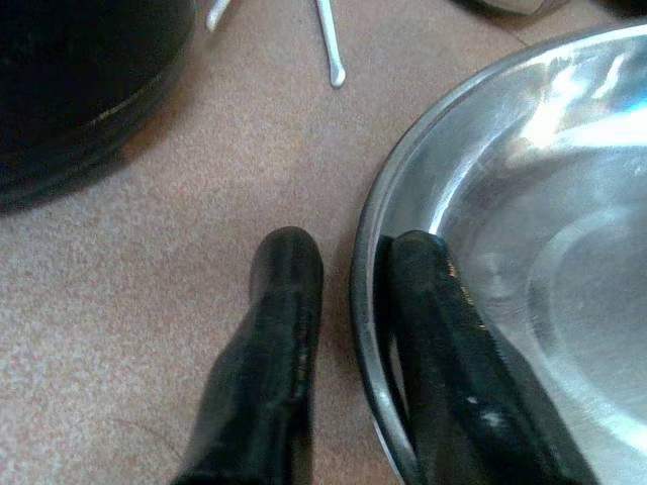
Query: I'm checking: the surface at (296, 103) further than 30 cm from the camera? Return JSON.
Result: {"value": false}
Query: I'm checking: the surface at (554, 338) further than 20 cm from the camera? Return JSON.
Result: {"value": false}
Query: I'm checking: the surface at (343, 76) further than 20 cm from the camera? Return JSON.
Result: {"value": false}
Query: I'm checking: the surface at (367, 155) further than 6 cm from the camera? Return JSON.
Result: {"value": true}
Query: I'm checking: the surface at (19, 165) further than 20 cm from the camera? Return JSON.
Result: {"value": false}
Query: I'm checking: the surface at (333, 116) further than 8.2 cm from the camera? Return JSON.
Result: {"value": true}
